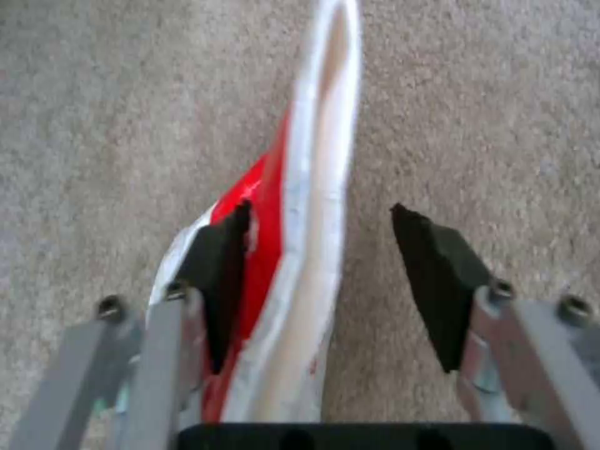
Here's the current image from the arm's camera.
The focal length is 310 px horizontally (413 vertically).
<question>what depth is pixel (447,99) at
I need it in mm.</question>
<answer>156</answer>
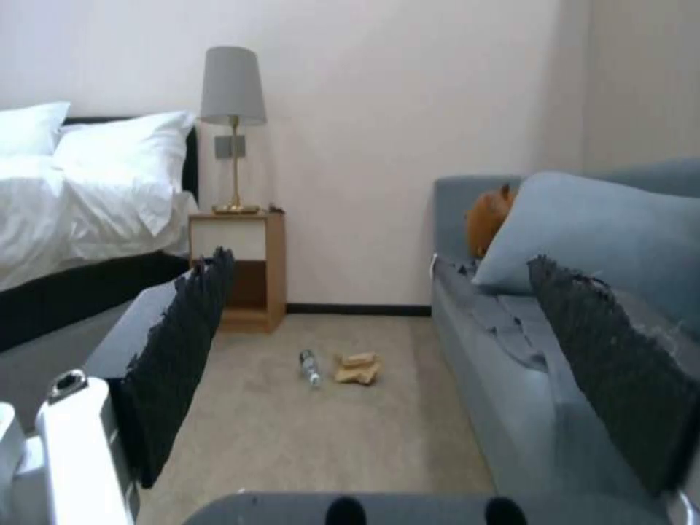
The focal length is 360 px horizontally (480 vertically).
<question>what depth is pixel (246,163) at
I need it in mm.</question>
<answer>2010</answer>
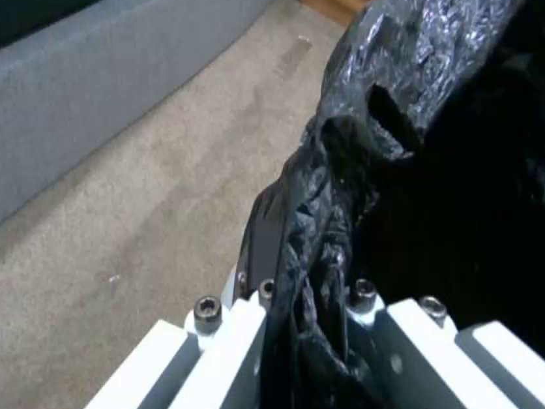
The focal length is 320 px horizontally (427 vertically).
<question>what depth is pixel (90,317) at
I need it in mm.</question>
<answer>420</answer>
